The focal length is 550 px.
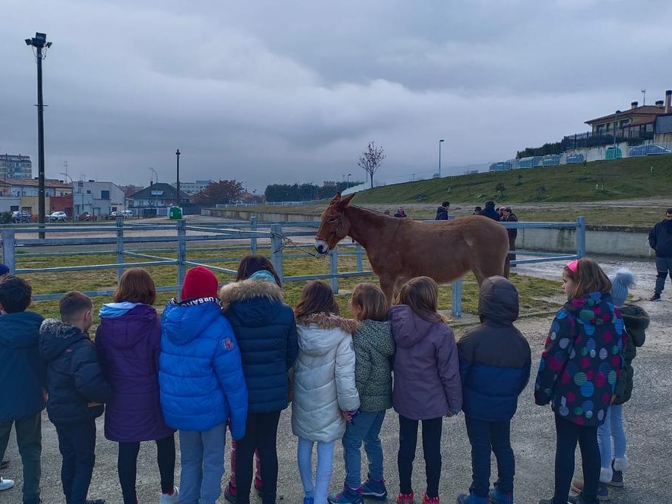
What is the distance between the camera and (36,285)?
1049 centimetres

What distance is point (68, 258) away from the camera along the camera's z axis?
50.0 ft

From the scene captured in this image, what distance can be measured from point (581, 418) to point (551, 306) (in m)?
6.27

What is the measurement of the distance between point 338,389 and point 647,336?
5862 millimetres

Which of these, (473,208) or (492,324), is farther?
(473,208)

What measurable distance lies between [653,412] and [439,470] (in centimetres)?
253

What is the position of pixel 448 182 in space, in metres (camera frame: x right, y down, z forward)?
(10.61, -6.60, 53.40)

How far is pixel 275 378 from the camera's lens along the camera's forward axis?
309 cm

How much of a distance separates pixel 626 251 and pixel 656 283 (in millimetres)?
6421

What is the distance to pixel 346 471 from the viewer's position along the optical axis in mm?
3569

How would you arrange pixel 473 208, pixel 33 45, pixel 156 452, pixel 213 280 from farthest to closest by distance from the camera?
pixel 473 208 > pixel 33 45 > pixel 156 452 > pixel 213 280

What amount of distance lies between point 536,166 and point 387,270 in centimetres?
4816

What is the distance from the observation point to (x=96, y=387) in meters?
2.85

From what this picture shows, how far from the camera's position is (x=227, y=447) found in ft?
13.1

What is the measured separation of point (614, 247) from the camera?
16.4 meters

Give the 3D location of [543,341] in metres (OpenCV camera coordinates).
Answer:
(2.47, 1.07, 6.78)

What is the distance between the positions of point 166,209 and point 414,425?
2872 inches

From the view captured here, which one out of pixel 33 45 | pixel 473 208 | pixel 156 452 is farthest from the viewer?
pixel 473 208

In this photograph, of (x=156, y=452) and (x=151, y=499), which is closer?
(x=151, y=499)

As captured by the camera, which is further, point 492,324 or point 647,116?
point 647,116

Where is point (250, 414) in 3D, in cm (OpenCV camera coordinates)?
(-49, 92, 310)

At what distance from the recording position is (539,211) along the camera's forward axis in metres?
26.9

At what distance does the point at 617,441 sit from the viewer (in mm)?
3728
